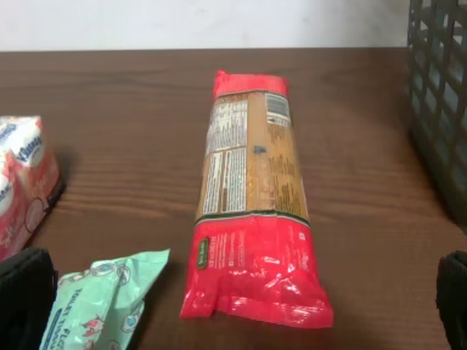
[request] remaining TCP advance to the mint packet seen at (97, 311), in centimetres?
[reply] 7.4 cm
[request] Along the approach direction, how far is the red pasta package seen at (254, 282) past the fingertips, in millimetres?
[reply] 108 mm
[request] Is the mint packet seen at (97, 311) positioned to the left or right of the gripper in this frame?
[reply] Left
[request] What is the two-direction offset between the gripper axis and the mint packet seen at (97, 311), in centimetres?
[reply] Left 7.7 cm, down 10.6 cm
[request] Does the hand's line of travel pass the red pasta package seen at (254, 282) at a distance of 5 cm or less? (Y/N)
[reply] N
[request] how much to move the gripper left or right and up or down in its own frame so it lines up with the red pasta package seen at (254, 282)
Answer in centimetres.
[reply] Right 0.7 cm, down 11.9 cm
